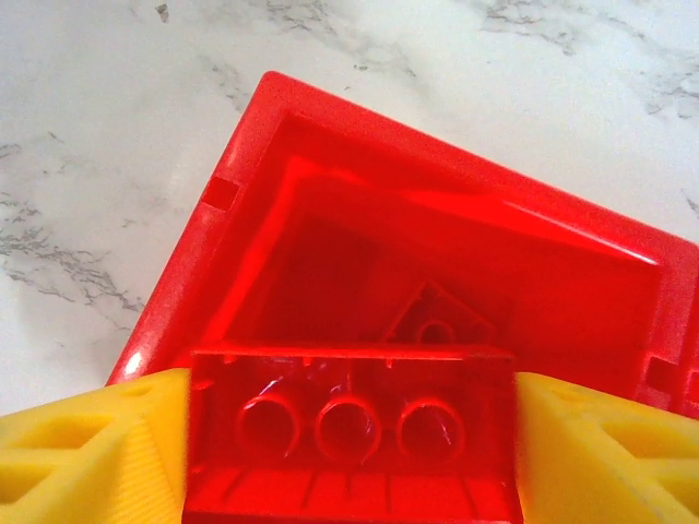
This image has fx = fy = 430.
Operator: Estimate the distance from the camera to point <442, 447>.
A: 8.6 centimetres B: 13.4 centimetres
Robot: A
Operator: I'd like to know the distance between point <203, 284> and point <201, 66>.
A: 9.3 centimetres B: 13.5 centimetres
Robot: B
Operator: How far into the scene is point <201, 66>, counting from the camera?
A: 19.2 centimetres B: 33.7 centimetres
Robot: A
Operator: What depth does the camera see point <203, 284> at?
A: 19.6 centimetres B: 5.1 centimetres C: 10.0 centimetres D: 38.3 centimetres
Robot: C
Operator: Next, the distance between point <46, 227> and point <132, 221>.
A: 7.3 centimetres B: 3.5 centimetres
Robot: B
Operator: Estimate how far from the lens point <132, 221> is.
A: 37.9 centimetres B: 17.8 centimetres
Robot: B
